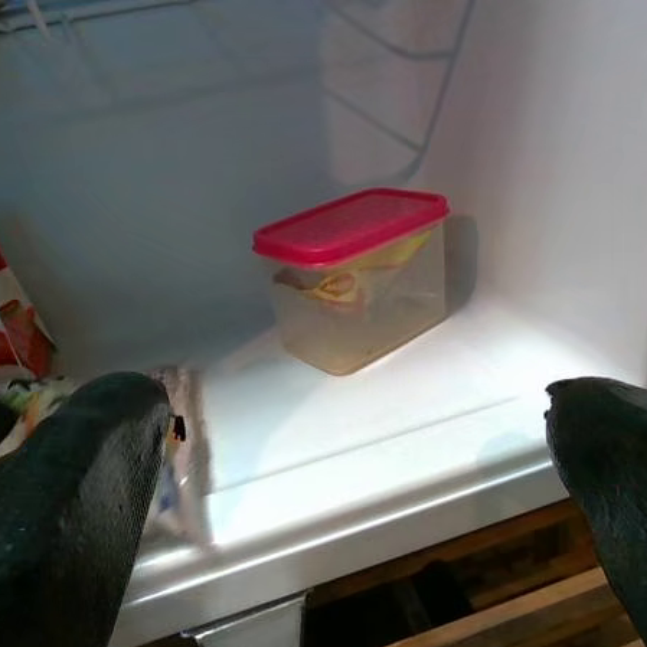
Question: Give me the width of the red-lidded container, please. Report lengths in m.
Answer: 0.099

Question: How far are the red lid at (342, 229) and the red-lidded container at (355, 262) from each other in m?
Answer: 0.019

